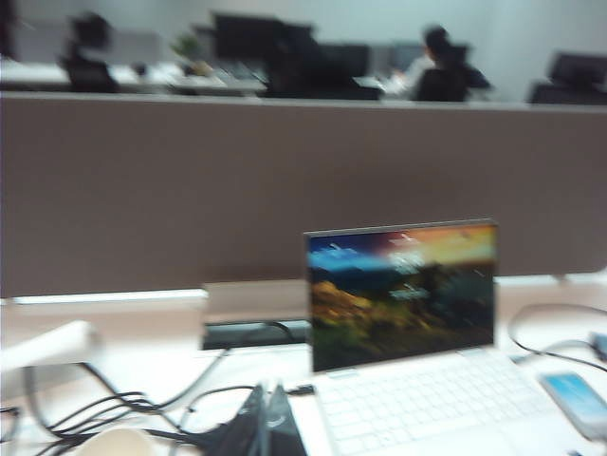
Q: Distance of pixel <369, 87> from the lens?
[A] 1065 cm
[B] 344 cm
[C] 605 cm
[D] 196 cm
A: D
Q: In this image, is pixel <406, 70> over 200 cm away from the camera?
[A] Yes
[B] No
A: A
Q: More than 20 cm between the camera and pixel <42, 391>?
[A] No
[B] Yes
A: B
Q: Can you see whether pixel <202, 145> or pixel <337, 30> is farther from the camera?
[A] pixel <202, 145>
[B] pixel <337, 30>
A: B
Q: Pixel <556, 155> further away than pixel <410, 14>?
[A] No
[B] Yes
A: A
